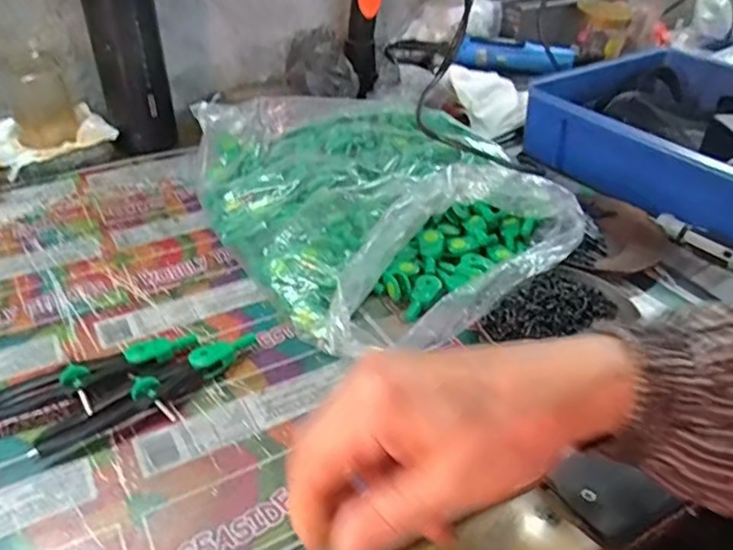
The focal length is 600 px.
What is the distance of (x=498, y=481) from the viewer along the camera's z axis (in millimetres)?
214

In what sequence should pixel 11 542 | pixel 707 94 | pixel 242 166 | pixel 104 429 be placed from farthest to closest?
pixel 707 94 > pixel 242 166 > pixel 104 429 > pixel 11 542

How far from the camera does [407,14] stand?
0.874 meters

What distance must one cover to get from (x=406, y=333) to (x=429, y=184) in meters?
0.155

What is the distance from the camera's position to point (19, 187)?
59.0 centimetres

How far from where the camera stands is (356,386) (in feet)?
0.735

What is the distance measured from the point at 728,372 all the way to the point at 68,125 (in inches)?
24.90

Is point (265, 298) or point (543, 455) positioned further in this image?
point (265, 298)

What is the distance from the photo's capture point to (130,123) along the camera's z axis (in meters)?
0.643

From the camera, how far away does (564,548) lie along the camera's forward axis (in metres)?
0.299

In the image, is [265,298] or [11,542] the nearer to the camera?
[11,542]

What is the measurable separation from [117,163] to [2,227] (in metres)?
0.141

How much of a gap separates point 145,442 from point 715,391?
11.36 inches

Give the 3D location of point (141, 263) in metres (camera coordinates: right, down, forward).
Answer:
(-0.183, -0.010, 0.491)

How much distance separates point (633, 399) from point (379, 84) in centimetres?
62.5

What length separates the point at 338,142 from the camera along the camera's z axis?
578 millimetres

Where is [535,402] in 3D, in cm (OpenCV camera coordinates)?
(6.0, 4.6, 21.6)

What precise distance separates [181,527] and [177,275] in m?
0.223

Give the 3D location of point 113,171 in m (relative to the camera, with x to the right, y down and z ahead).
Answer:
(-0.260, -0.107, 0.620)

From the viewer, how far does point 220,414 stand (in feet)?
1.192

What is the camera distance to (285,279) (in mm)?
432

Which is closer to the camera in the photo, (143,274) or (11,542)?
(11,542)

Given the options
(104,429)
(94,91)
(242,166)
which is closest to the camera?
(104,429)
